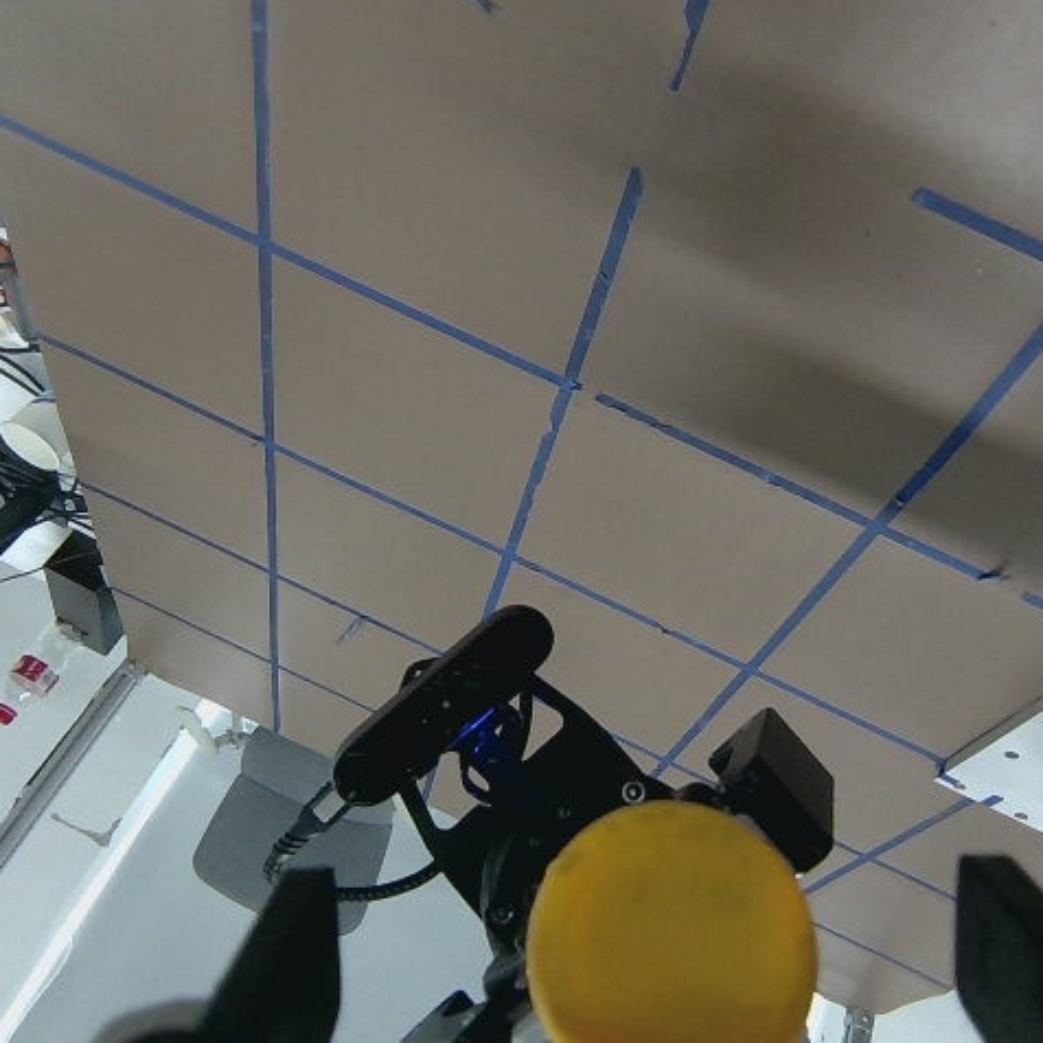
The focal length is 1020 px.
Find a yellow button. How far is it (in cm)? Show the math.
Location: (671, 932)
Edges: (531, 922), (811, 922)
Size in pixels = 811 - 531 = 280 px
Physical size ≈ 6.0 cm
Depth = focal length * physical size / size in pixels = 1020 * 6.0 / 280 = 21.9 cm
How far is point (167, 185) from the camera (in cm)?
72.2
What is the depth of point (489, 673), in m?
0.349
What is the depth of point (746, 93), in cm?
51.7
